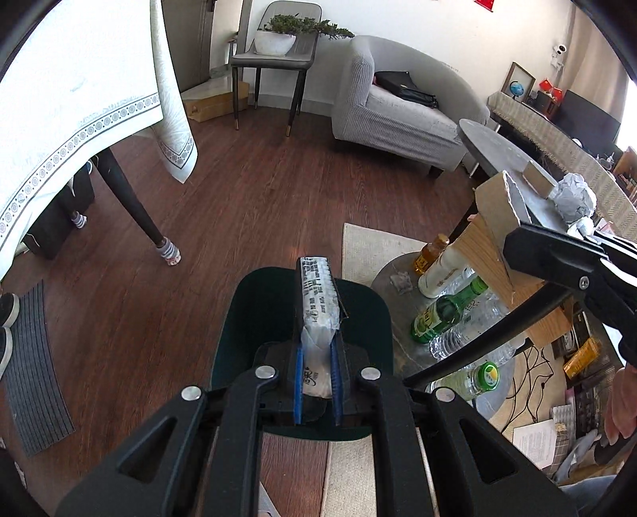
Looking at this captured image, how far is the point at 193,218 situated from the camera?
73.8 centimetres

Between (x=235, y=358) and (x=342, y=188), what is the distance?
829 mm

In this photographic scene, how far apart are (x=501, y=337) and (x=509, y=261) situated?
8.33 inches

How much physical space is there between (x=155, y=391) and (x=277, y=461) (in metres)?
0.32

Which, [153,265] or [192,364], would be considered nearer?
[192,364]

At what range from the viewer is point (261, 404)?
0.221ft

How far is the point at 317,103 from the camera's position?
55.29 inches

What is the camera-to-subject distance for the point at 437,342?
0.46 metres

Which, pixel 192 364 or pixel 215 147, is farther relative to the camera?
pixel 215 147

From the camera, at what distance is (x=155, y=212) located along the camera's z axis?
2.369 feet

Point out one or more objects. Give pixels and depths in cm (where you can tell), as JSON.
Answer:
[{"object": "flat printed packet", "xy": [317, 296], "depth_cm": 11.0}, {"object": "open dark green bin", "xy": [254, 302]}, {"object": "sofa", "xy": [398, 107], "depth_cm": 85.7}]

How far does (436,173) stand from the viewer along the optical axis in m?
1.19

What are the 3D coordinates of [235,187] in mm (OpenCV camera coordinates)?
(-305, -289, 861)

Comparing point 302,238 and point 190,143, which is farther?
point 302,238

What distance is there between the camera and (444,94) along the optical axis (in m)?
0.96

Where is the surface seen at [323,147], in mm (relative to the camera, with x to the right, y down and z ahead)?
(34, -600, 1162)

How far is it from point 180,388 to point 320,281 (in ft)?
1.73

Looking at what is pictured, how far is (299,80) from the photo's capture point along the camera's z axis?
951mm
